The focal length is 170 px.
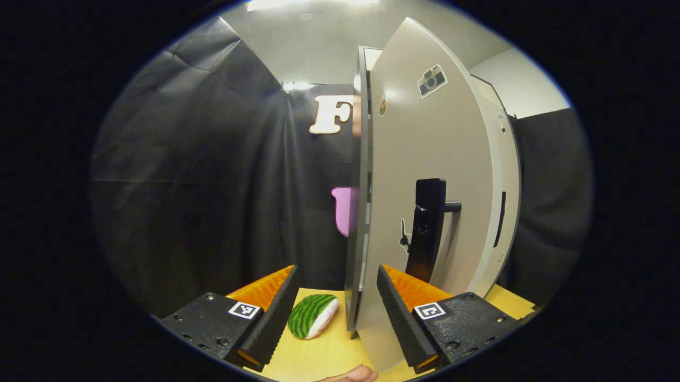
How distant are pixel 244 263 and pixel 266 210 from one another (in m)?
0.32

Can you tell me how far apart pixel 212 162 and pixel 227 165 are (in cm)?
8.5

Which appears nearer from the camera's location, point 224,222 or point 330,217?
point 224,222

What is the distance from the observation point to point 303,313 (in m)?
0.42

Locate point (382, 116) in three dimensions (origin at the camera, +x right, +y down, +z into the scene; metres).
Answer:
(0.077, -0.158, 0.271)

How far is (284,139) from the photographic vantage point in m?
0.89

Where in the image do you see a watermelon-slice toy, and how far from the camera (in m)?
[313,315], 0.407 m

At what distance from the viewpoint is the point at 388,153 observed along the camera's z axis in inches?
10.01

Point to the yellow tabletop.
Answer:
(329, 353)

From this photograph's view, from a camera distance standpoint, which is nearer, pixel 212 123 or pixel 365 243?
pixel 365 243

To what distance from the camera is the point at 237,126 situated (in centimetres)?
51.2

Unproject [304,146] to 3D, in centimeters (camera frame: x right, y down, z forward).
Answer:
(-19.8, -29.9, 90.3)

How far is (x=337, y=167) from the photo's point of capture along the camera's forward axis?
0.88 m

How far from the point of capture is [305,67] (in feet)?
2.56

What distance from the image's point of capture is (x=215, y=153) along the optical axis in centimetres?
42.1

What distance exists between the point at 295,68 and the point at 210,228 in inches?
43.98

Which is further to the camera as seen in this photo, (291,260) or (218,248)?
(291,260)

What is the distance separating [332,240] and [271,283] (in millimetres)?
842

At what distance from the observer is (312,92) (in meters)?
0.89
